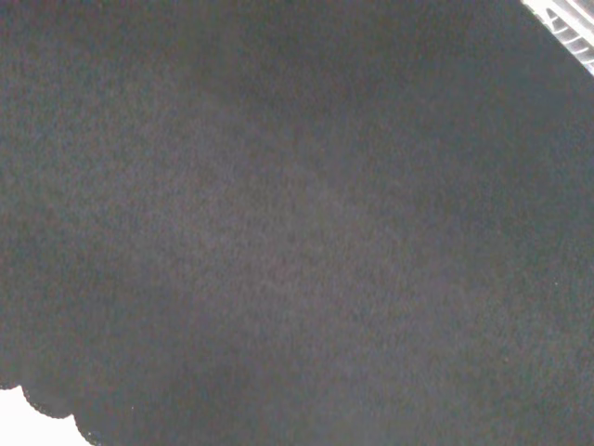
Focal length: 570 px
At what distance from the camera does the spot at [30, 62] appear?
Answer: 0.287 m
What's the depth to the spot at [201, 243]?
Answer: 0.293 m
I want to know how far the spot at [186, 163] is from the camera.
Answer: 0.286 m
The spot at [214, 69] is how far from the camera?
Answer: 0.275 m
How far is the spot at [73, 209] from where the picture was taken?
Answer: 0.300 m
depth of the spot at [5, 342]
Answer: 0.322 m
What's the camera's distance to the spot at [56, 114]?
Answer: 0.290 m
